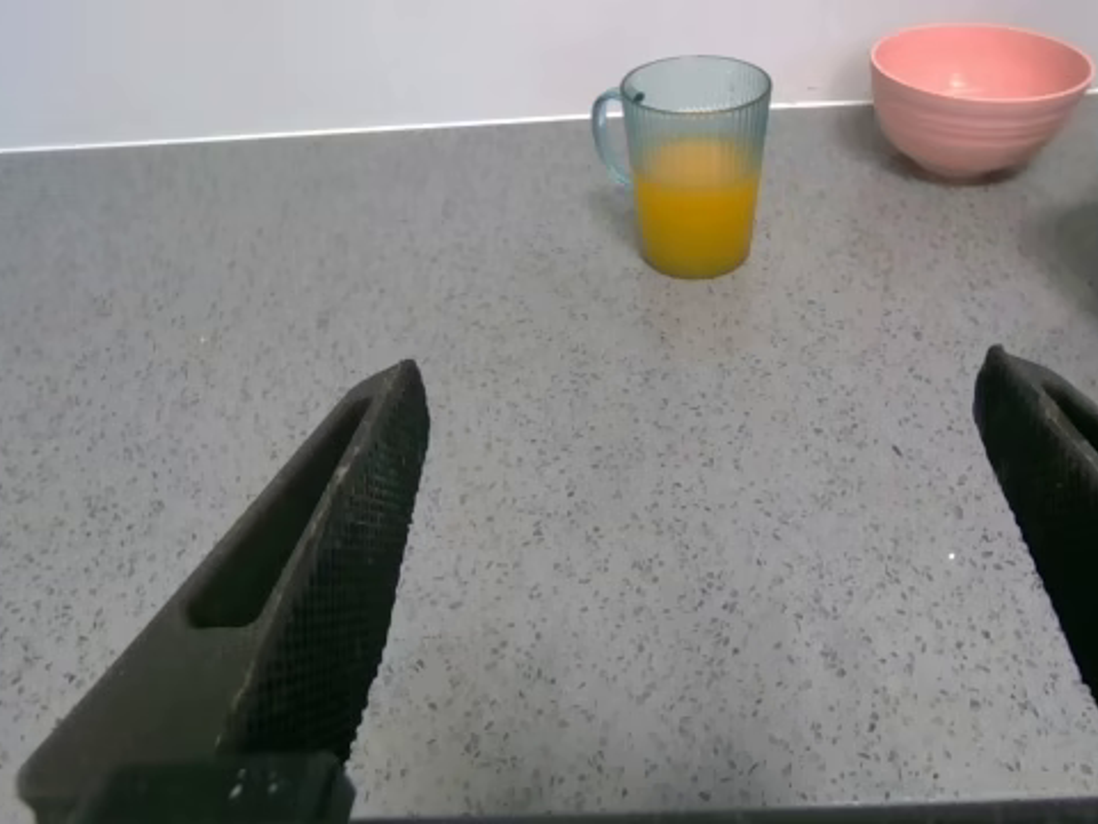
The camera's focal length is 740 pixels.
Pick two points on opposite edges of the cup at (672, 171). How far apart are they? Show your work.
True size ≈ 13.1 cm
Endpoints: (661, 271), (687, 55)
Apparent size = √((687 - 661)² + (271 - 55)²) = 218 px
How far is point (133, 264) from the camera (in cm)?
50.3
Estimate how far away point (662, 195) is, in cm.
42.4
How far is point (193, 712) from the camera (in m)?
0.07
